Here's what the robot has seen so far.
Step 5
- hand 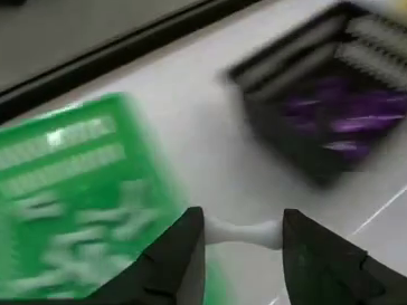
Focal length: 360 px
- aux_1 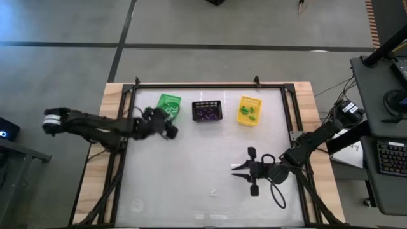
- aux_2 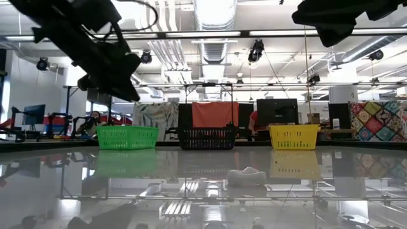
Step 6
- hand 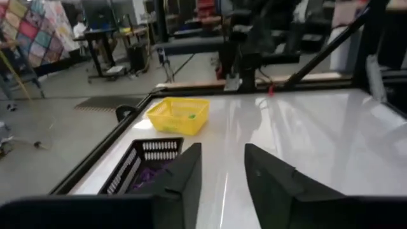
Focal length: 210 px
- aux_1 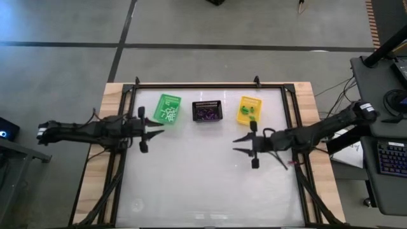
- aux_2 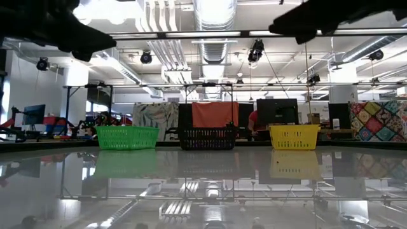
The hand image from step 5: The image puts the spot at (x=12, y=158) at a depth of 0.229 m.
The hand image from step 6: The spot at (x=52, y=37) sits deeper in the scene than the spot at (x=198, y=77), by 1.507 m.
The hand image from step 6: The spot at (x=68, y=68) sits 5.483 m from the camera.
